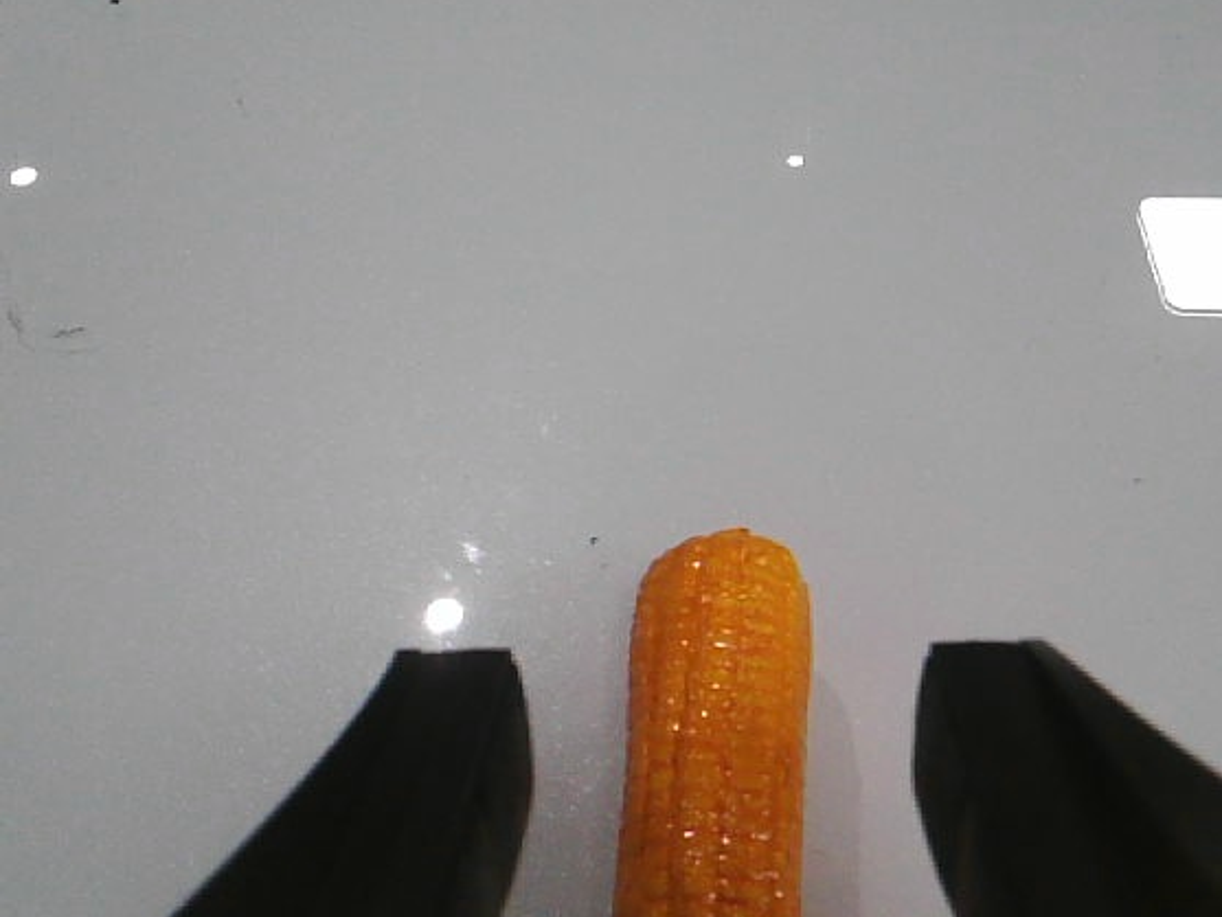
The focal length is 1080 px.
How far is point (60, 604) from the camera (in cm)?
30.3
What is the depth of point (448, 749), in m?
0.093
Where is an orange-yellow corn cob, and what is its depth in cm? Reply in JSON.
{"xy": [718, 657], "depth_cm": 24.2}
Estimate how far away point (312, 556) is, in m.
0.313
